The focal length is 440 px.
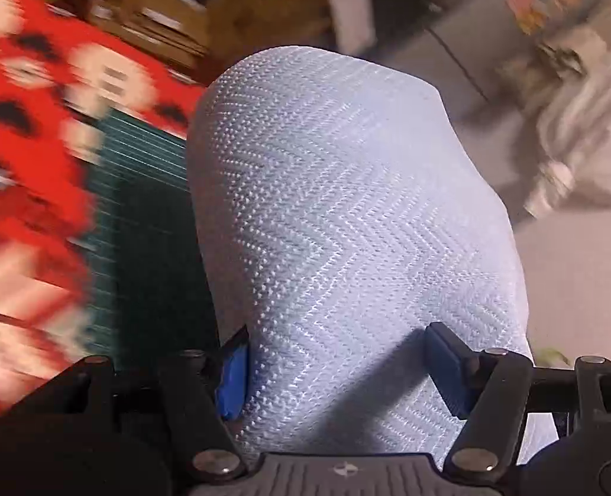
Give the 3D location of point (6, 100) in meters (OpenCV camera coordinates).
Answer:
(-0.183, -0.085, 0.209)

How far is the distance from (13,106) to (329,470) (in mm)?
262

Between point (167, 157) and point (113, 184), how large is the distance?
60 millimetres

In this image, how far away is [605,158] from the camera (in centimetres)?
121.1

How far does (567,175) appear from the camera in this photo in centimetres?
129.8

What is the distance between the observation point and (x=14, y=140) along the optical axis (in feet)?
0.67

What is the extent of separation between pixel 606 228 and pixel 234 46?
4.698 feet

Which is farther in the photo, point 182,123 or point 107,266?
point 182,123

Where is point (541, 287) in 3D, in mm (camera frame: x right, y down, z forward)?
(829, 145, 1393)

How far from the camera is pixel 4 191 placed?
189mm

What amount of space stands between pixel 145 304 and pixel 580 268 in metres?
1.48

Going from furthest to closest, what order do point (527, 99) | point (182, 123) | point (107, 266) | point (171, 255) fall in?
point (527, 99) > point (182, 123) > point (171, 255) > point (107, 266)

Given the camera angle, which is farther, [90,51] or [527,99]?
[527,99]

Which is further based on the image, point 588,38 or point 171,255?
point 588,38

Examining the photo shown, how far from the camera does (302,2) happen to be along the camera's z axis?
1279 mm

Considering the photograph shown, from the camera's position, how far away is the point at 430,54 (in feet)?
4.59

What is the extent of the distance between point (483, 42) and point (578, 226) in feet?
2.44

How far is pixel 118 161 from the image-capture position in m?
0.26

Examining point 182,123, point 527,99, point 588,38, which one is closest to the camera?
point 182,123

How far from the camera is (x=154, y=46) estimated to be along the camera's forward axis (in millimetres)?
1173

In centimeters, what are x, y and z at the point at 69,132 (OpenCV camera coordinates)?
(-14.9, -7.0, 24.0)

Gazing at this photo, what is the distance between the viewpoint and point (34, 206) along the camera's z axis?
20.1cm

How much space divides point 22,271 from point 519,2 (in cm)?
158.7
